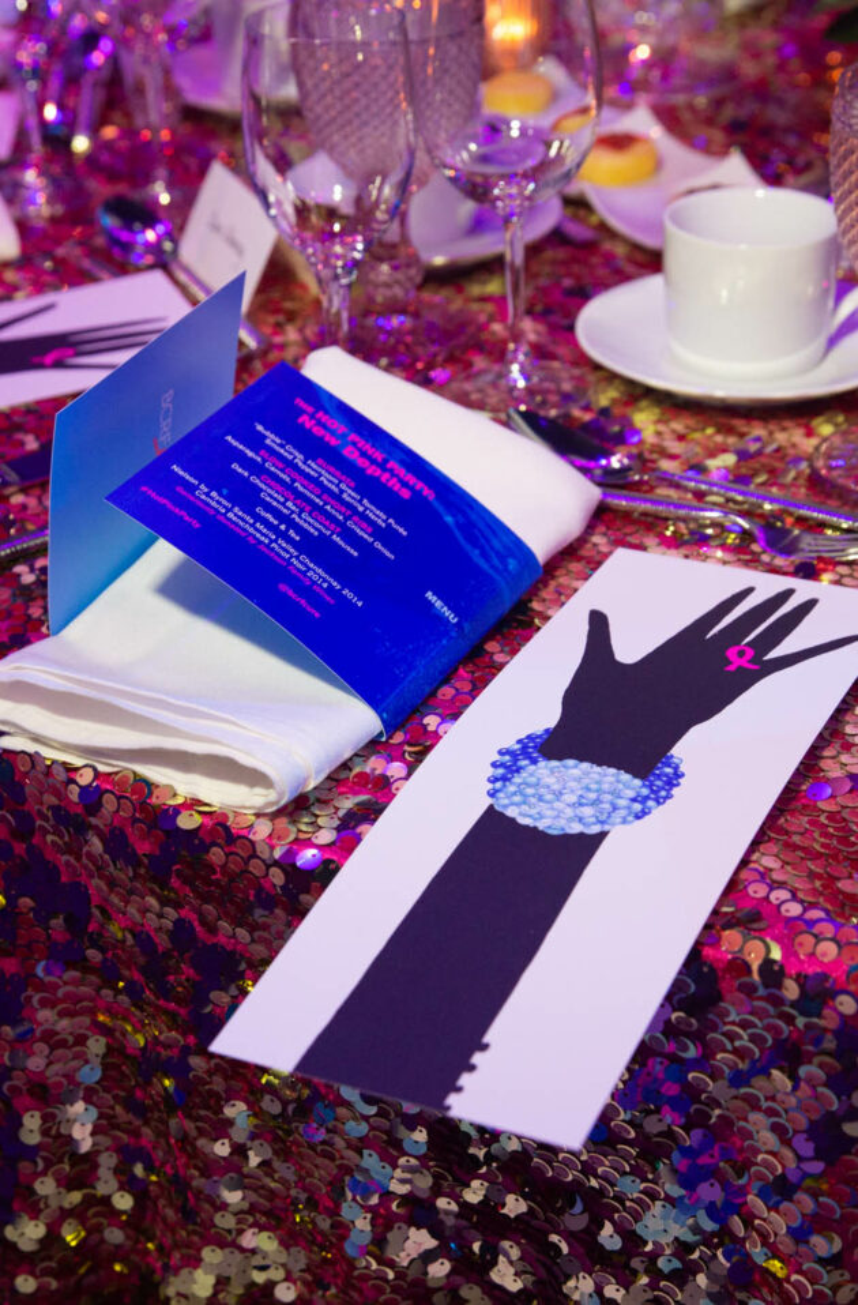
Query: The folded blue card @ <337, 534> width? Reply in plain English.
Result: I'd put it at 8.5 cm.
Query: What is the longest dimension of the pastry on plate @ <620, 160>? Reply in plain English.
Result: It comes to about 4.4 cm.
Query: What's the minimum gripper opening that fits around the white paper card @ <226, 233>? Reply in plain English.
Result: Roughly 5.0 cm.
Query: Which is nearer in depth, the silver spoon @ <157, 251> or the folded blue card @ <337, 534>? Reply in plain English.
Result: It looks like the folded blue card is nearer.
